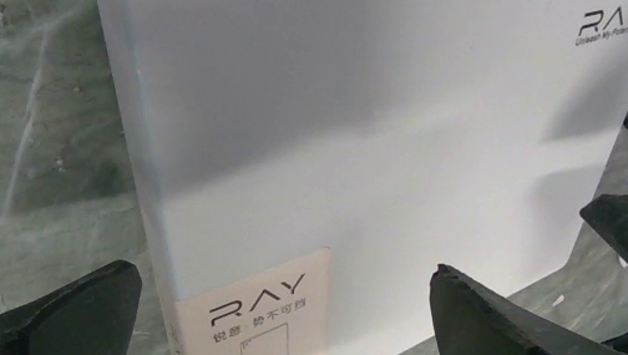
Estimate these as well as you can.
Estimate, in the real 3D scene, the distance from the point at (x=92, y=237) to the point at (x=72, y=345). That's roughly 0.070 m.
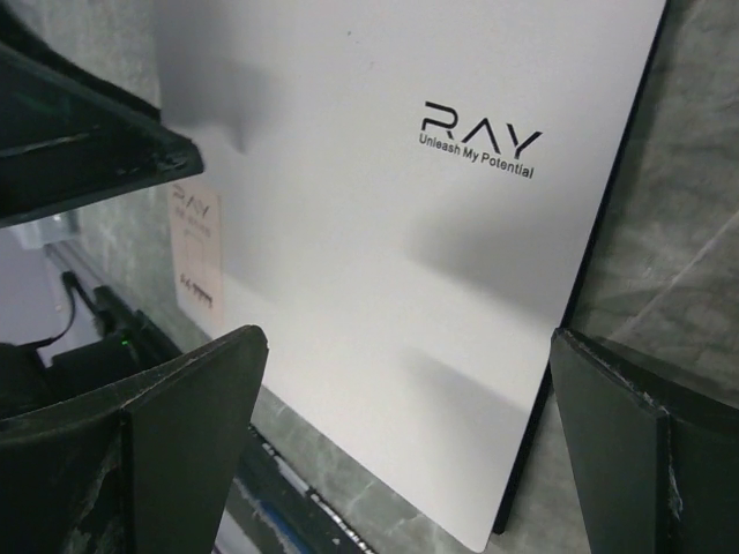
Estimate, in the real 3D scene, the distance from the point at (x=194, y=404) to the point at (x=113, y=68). That's roughly 0.335 m.
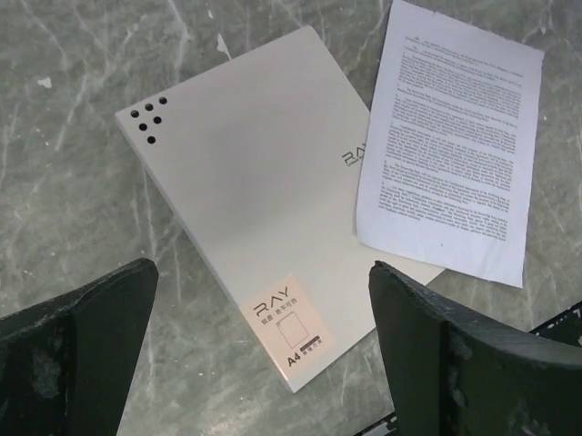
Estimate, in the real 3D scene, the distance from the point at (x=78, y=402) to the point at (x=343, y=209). That's roughly 0.338 m.
